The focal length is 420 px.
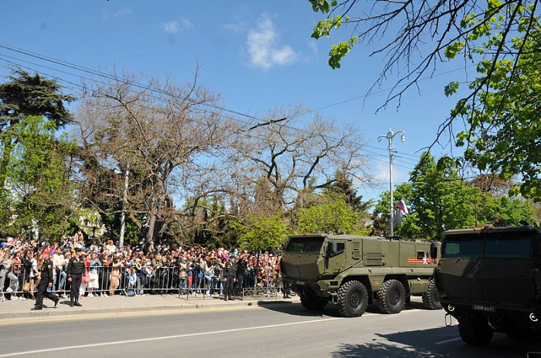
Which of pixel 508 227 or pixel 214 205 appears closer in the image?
pixel 508 227

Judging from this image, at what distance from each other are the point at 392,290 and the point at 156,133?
1403cm

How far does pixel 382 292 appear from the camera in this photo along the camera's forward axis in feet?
46.2

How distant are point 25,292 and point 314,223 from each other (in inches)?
527

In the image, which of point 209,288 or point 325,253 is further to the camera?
point 209,288

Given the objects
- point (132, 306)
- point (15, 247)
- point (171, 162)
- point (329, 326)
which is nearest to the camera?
point (329, 326)

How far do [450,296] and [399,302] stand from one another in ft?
19.7

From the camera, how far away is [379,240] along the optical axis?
48.5 ft

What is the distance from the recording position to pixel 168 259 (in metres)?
18.2

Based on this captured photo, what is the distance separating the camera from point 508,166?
9.15m

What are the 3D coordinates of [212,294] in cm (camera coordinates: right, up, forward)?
(-248, -497, 1806)

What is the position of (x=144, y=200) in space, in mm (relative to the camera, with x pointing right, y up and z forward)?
(-6708, -1177, 22438)

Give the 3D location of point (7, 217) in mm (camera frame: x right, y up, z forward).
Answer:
(-14174, -2061, 22625)

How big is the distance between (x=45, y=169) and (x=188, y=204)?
27.0ft

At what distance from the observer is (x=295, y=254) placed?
14148 millimetres

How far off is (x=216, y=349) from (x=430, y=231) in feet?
78.9

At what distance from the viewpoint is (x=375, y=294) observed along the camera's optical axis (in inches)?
563

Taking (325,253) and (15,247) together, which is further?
(15,247)

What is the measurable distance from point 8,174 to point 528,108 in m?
23.6

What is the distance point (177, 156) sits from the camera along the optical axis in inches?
871

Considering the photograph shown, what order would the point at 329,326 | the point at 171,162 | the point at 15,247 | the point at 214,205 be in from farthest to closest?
the point at 214,205
the point at 171,162
the point at 15,247
the point at 329,326

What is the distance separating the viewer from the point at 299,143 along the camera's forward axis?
3566cm

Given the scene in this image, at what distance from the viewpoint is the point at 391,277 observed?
582 inches
